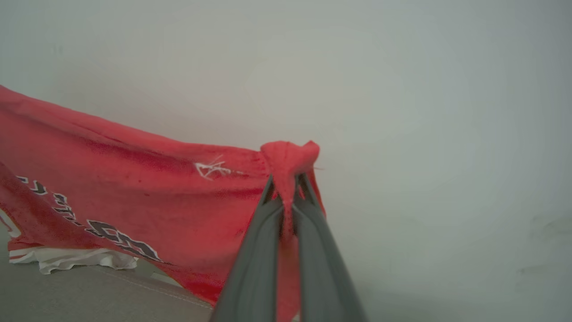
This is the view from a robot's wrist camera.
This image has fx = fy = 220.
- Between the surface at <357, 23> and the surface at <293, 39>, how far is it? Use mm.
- ~66 millimeters
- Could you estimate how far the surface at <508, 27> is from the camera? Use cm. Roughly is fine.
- I'd estimate 19 centimeters.
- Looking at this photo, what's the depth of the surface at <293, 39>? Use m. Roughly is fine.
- It's 0.24 meters away.
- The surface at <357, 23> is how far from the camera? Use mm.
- It's roughly 217 millimeters from the lens.
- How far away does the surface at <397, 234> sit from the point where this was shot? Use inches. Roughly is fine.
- 13 inches or so.
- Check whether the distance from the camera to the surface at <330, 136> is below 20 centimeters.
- No.
